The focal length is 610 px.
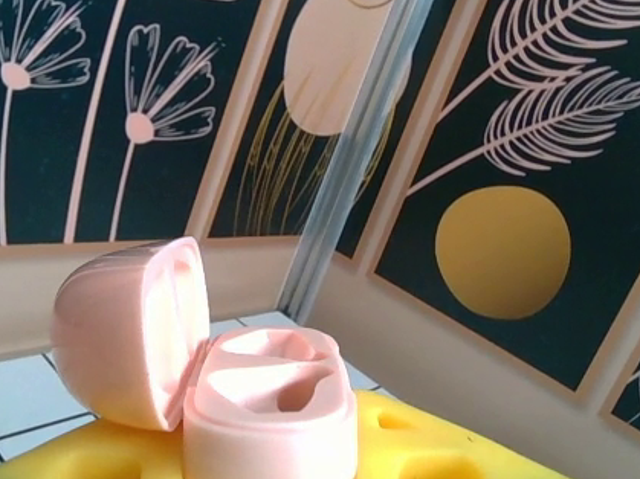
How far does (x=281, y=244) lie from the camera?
3.043 feet

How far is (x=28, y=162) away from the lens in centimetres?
53.8

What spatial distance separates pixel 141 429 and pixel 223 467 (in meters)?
0.017

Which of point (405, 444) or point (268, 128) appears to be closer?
point (405, 444)

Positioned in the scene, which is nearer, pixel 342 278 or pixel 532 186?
pixel 532 186

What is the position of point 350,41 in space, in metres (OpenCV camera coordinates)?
(0.042, -0.274, 0.828)

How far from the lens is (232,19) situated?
0.649 m

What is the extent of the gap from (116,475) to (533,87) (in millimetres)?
810

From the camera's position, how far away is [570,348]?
0.780 metres

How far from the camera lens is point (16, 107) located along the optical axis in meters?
0.505

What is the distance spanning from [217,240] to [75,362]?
740 millimetres

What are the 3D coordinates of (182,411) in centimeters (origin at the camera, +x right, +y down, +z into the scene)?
(-1.8, 2.2, 7.7)

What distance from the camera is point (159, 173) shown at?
670 mm

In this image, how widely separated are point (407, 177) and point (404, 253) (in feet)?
0.367

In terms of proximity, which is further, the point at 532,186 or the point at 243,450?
the point at 532,186

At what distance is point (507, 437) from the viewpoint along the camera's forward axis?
0.823 metres

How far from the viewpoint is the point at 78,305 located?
2.84 inches
